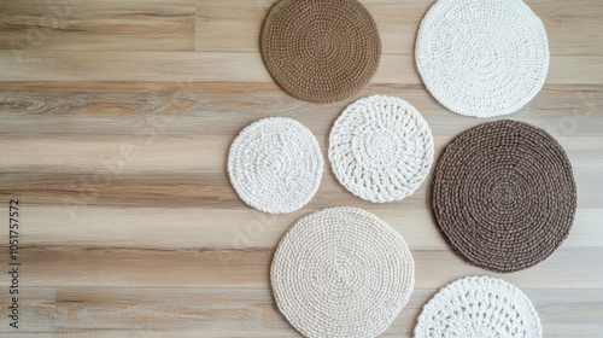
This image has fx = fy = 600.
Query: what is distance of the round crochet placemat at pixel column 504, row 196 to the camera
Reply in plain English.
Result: The round crochet placemat at pixel column 504, row 196 sits 51.2 inches from the camera.
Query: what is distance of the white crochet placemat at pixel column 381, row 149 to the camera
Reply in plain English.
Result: The white crochet placemat at pixel column 381, row 149 sits 51.8 inches from the camera.
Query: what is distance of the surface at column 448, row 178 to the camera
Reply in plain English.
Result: The surface at column 448, row 178 sits 51.4 inches from the camera.
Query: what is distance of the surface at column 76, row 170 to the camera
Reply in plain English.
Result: The surface at column 76, row 170 sits 52.2 inches from the camera.
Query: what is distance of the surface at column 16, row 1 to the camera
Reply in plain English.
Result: The surface at column 16, row 1 sits 54.5 inches from the camera.
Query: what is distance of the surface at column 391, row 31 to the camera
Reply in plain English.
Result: The surface at column 391, row 31 sits 54.1 inches from the camera.
